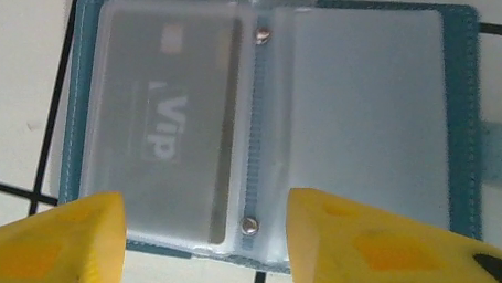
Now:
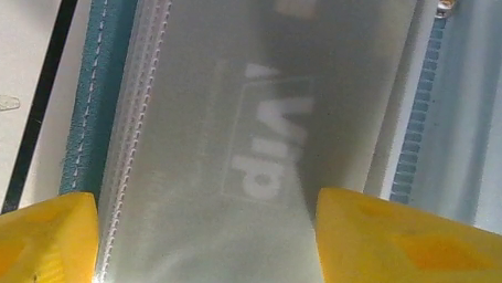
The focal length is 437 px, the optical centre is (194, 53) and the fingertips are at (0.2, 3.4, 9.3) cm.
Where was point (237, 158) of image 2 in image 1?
[149, 136]
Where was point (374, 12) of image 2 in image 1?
[215, 46]
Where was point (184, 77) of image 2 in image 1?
[117, 94]
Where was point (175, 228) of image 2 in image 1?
[120, 180]
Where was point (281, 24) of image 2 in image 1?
[165, 58]
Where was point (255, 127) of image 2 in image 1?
[157, 117]
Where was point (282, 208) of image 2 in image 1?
[178, 161]
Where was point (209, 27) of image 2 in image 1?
[127, 65]
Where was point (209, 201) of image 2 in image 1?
[136, 163]
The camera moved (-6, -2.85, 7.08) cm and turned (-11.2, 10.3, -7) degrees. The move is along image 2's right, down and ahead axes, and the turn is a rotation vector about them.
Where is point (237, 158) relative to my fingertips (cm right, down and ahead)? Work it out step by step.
Same point in image 1: (149, 136)
Lens distortion: small
Without the rotation = (149, 136) rotated by (11.2, -10.3, 7) degrees = (64, 40)
Parallax in x = 64 - 237 = -173 px
Pixels from centre = 64 - 194 = -130 px
Depth = (focal length · move right - pixels from centre · move ahead) / parallax = (437 · (-6) - (-130) · 7.08) / (-173) = (-2622 - (-920.4)) / (-173) = -1701.6 / (-173) = 9.8 cm
Right of the camera = (x - centre x) · depth / focal length = (237 - 194) · 9.8 / 437 = 1.0 cm
Down from the camera = (y - centre y) · depth / focal length = (158 - 53) · 9.8 / 437 = 2.4 cm
Offset = (right, down, depth) - fingertips = (1.0, 2.4, 9.8) - (0.2, 3.4, 9.3) = (0.8, -1.0, 0.5) cm
If I closed now, would that point be between the fingertips? maybe
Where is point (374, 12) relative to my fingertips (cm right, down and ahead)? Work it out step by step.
Same point in image 1: (215, 46)
Lens distortion: small
Without the rotation = (215, 46) rotated by (11.2, -10.3, 7) degrees = (142, -43)
Parallax in x = 142 - 374 = -232 px
Pixels from centre = 142 - 194 = -52 px
Depth = (focal length · move right - pixels from centre · move ahead) / parallax = (437 · (-6) - (-52) · 7.08) / (-232) = (-2622 - (-368.16)) / (-232) = -2253.84 / (-232) = 9.7 cm
Right of the camera = (x - centre x) · depth / focal length = (374 - 194) · 9.7 / 437 = 4.0 cm
Down from the camera = (y - centre y) · depth / focal length = (12 - 53) · 9.7 / 437 = -0.9 cm
Offset = (right, down, depth) - fingertips = (4.0, -0.9, 9.7) - (0.2, 3.4, 9.3) = (3.8, -4.3, 0.4) cm
If I closed now, would that point be between the fingertips? no
